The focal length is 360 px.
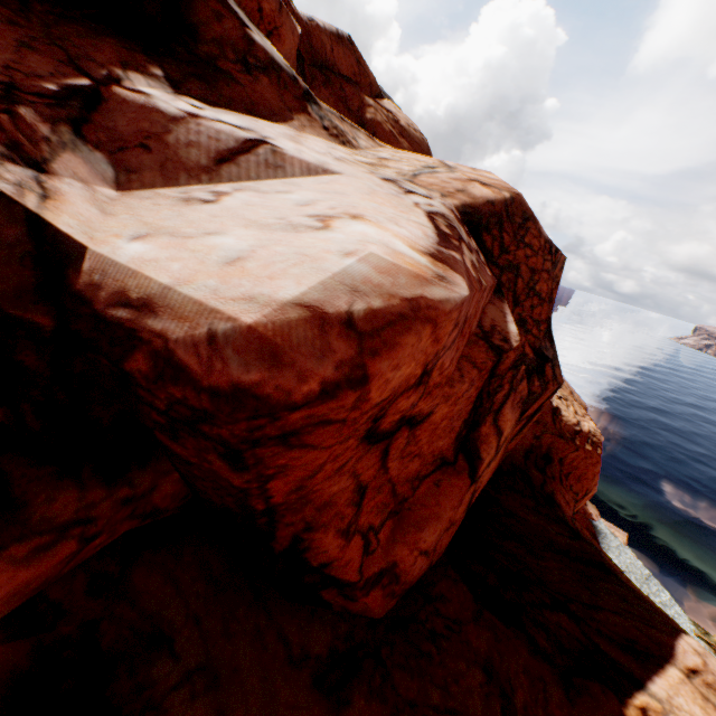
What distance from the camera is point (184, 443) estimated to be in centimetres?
385

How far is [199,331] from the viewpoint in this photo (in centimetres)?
327

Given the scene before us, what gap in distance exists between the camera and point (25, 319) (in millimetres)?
3836

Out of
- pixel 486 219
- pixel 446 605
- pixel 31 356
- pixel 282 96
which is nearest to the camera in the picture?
pixel 31 356

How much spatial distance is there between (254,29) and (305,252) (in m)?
9.38

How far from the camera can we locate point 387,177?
27.8ft

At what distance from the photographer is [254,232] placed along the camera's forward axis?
4562mm

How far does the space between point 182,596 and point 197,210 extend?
17.7 feet

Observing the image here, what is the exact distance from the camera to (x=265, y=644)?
5039 millimetres

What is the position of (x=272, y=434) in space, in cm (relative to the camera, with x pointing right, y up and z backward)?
(-83, -74, -346)

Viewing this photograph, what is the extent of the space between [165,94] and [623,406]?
87.6 metres

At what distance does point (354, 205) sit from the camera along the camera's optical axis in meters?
5.60

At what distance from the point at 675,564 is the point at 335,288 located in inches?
1820

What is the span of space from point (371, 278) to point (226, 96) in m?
7.25

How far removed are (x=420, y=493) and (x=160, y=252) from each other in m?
5.64

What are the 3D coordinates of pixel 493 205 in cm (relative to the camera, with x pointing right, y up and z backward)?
(343, 386, -904)

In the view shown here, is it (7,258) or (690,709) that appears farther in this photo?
(690,709)

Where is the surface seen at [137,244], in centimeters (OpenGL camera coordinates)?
(-258, 133, -418)

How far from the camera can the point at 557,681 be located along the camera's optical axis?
6129 mm

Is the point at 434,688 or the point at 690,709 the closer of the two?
the point at 434,688

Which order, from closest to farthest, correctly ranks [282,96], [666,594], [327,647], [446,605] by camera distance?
[327,647] < [446,605] < [282,96] < [666,594]

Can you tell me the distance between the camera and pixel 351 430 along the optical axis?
4012 millimetres

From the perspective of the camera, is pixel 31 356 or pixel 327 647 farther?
pixel 327 647
